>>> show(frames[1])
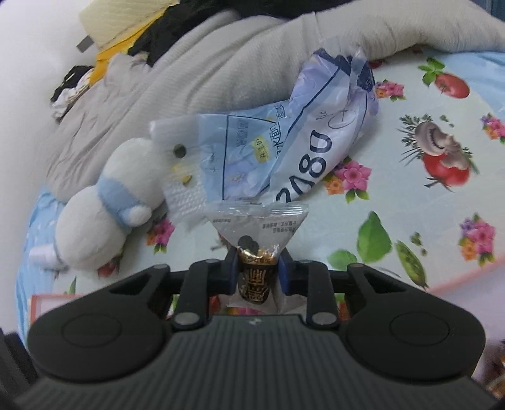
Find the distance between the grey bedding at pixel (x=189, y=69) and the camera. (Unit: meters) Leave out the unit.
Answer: 0.337
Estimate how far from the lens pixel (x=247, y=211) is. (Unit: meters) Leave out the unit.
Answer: 0.133
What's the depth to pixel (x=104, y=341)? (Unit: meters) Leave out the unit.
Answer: 0.040
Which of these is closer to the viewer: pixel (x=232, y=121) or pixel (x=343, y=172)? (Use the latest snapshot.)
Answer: pixel (x=343, y=172)
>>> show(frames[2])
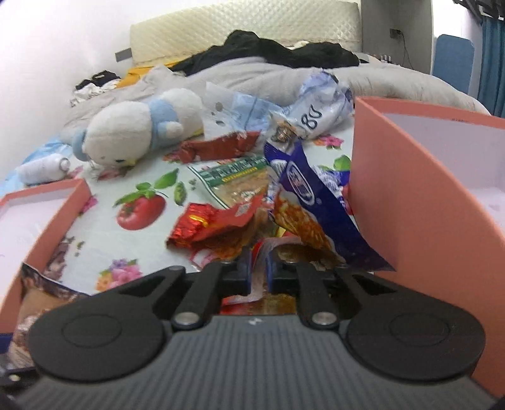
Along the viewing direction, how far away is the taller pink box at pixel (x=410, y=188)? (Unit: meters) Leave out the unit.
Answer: 0.115
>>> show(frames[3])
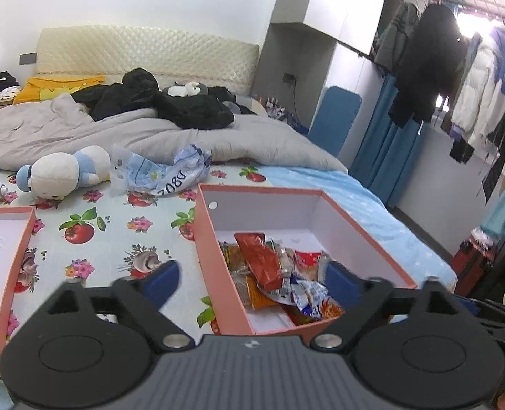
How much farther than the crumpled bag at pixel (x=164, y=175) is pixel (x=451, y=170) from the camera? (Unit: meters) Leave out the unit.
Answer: 1.075
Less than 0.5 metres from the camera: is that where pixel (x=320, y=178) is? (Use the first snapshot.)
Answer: yes
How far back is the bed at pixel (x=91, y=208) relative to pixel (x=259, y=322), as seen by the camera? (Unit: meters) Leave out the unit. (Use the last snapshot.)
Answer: 0.134
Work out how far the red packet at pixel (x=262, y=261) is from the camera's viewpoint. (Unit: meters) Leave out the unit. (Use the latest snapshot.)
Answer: 0.424
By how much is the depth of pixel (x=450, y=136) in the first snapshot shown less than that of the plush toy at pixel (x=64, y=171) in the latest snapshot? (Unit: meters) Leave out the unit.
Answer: 0.246
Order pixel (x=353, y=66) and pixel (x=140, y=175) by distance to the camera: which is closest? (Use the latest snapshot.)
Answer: pixel (x=140, y=175)
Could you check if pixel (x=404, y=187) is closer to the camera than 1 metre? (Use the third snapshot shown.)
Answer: no
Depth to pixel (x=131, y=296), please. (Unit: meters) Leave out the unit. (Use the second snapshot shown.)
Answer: 0.060
